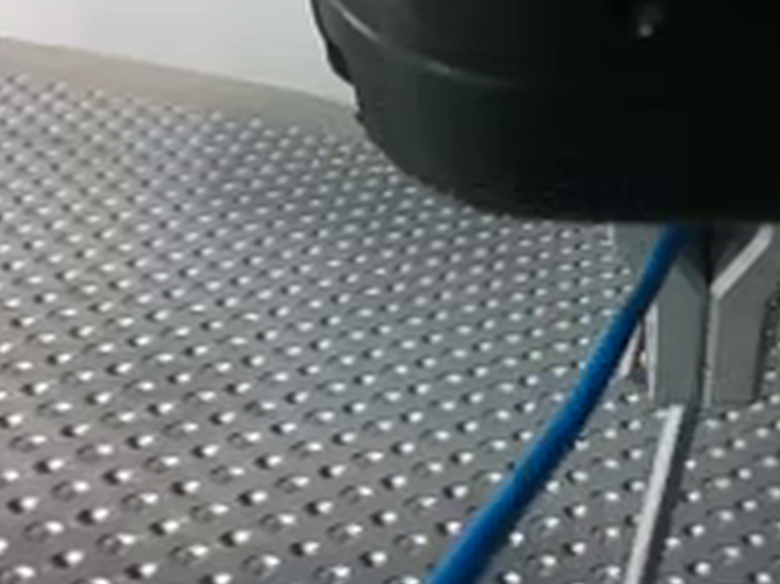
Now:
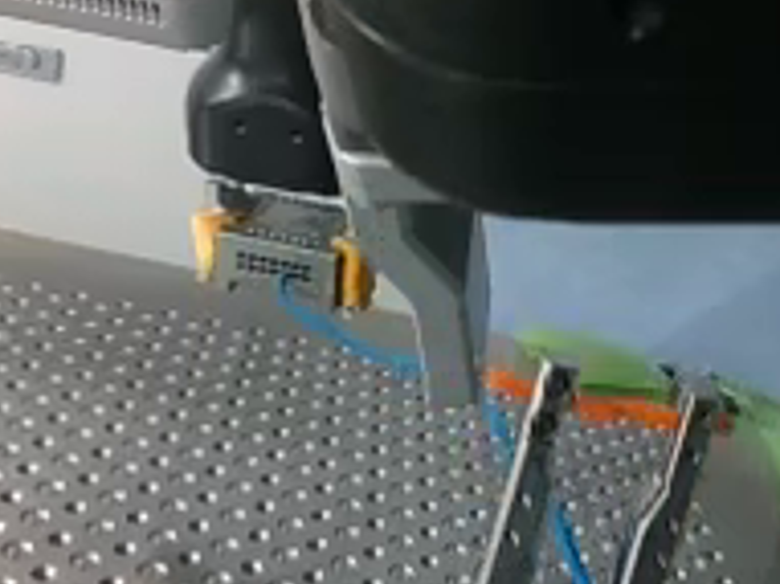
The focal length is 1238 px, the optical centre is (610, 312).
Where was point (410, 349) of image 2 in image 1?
hidden
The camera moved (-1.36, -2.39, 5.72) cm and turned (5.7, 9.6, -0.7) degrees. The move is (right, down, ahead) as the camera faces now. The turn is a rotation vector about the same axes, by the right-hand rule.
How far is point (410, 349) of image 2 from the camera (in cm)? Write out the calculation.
In image 1: hidden, so can't triangulate
Estimated depth: about 62.7 cm
